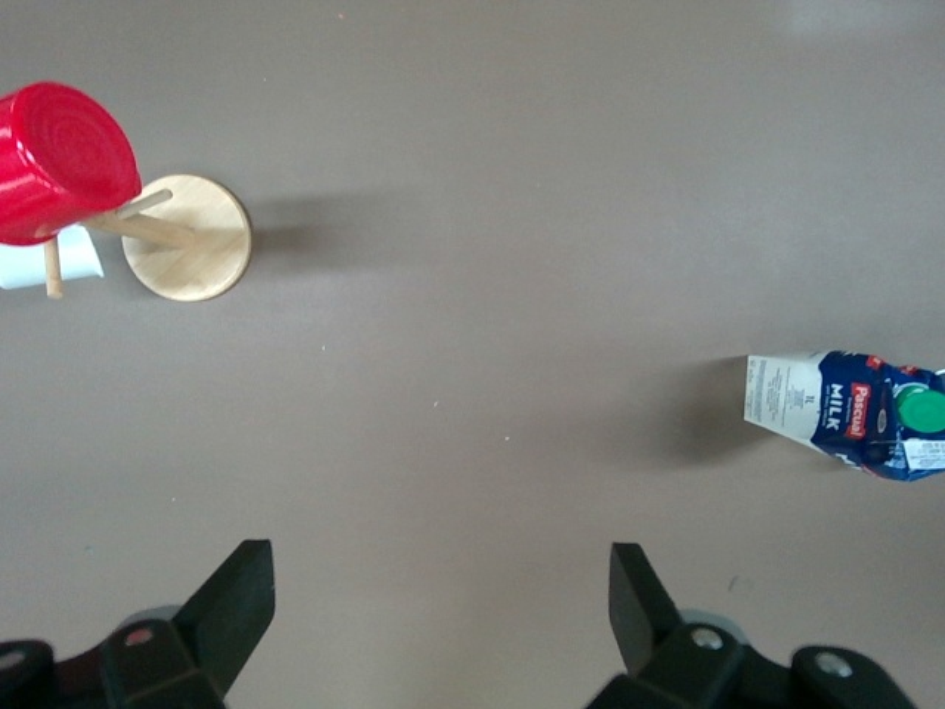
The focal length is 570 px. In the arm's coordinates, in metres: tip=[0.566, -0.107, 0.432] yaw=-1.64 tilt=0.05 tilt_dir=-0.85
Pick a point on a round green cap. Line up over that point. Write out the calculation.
Round green cap: pixel (920, 405)
Where the gripper would land: (454, 397)
Offset right in the image ≈ 0.346 m
Offset up in the image ≈ 0.008 m
Image right, in the arm's axes = (cos(yaw), sin(yaw)) = (cos(-1.64), sin(-1.64)) = (-0.069, -0.998)
Image up, in the arm's axes = (-sin(yaw), cos(yaw)) = (0.998, -0.069)
Move = offset right * image right + offset up * image up = 0.346 * (-0.069, -0.998) + 0.008 * (0.998, -0.069) = (-0.016, -0.346) m
Goal = tip + move = (0.566, -0.107) + (-0.016, -0.346) = (0.550, -0.453) m
Length of the move = sqrt((-0.016)^2 + (-0.346)^2) = 0.346 m
Lined up before moving (within 0.02 m)? 0.346 >= 0.02, so no
